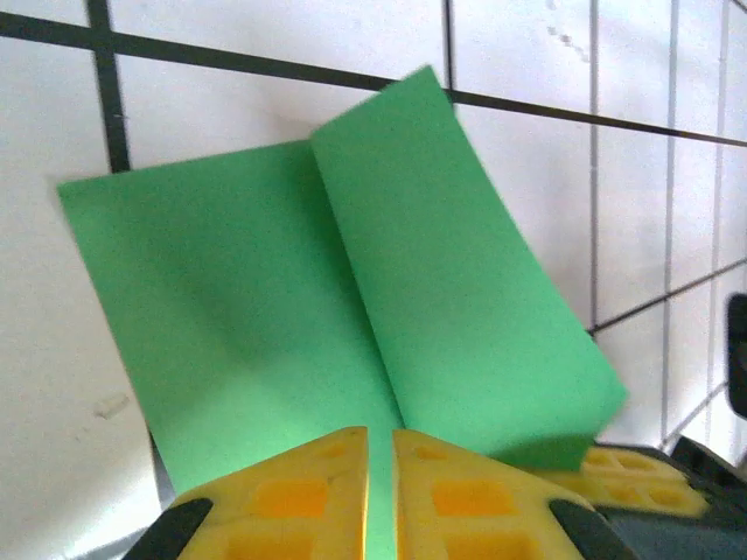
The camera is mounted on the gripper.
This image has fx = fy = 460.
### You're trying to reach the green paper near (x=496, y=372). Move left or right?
Right for the green paper near (x=496, y=372).

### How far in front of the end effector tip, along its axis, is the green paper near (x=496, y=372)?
Estimated 2.2 cm.

